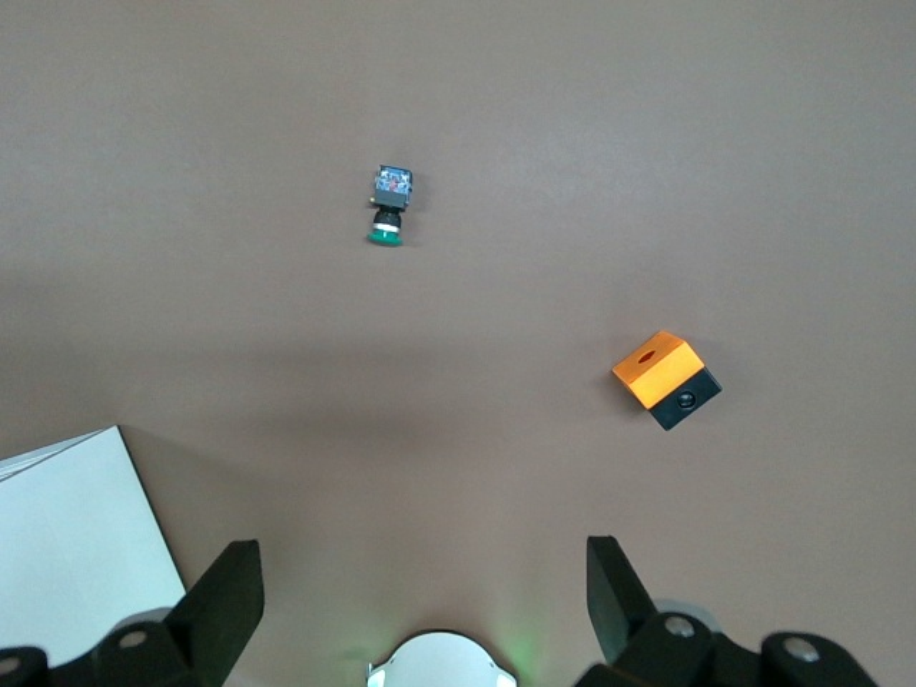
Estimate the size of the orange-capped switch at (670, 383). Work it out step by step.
True span ≈ 8.7 cm
Edge pixels: (642, 347), (692, 411)
Span in the image = sqrt((692 - 642)^2 + (411 - 347)^2) = 81 px
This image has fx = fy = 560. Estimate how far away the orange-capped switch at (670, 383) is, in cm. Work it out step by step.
Depth = focal length * true span / span in the image = 560 * 8.7 / 81 = 60.1 cm
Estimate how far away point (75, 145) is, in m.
0.60
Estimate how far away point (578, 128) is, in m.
0.59
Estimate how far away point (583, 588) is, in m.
0.69
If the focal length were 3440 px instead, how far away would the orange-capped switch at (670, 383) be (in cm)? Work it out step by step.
Depth = focal length * true span / span in the image = 3440 * 8.7 / 81 = 369.5 cm
